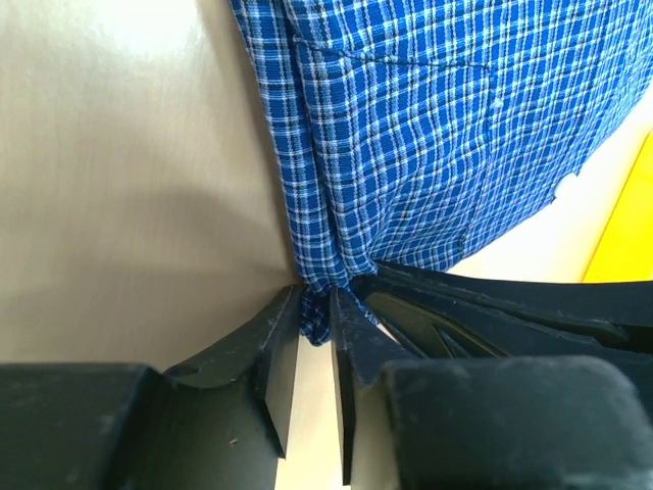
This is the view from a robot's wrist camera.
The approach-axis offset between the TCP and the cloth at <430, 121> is 2.8 centimetres.
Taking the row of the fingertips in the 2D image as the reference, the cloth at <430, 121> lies above it.
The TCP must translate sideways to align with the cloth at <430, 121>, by 3.8 centimetres right.
